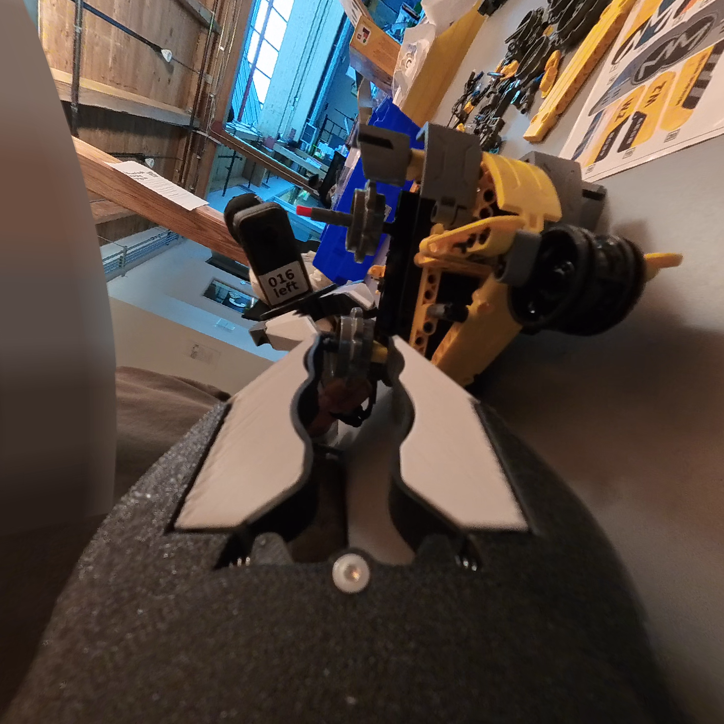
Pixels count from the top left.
Of pixel [224, 503] and pixel [524, 99], the lower depth value goes to pixel [224, 503].
Of pixel [244, 463] and pixel [376, 541], nearest the camera position is pixel [244, 463].
The 3D distance between pixel [301, 535] and pixel [376, 541] comes to 70 mm.
The camera is separated from pixel [159, 523] by 61 mm.
The estimated distance from pixel [179, 466] to pixel [244, 463] is 15 mm.
Measured point to point, pixel [224, 503] and pixel [524, 99] are 374 mm apart.
Pixel [179, 466] sits 73 mm from the camera.
